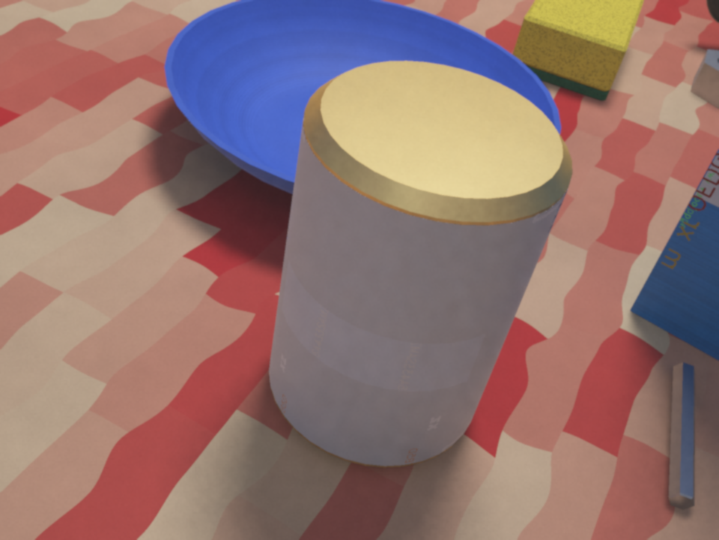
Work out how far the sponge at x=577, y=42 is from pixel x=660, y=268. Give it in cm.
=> About 19.2 cm.
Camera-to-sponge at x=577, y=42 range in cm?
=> About 46.4 cm.
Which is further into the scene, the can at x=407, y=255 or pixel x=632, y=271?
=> Pixel x=632, y=271.
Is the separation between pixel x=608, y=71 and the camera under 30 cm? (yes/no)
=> No.
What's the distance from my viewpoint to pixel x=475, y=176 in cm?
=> About 19.9 cm.
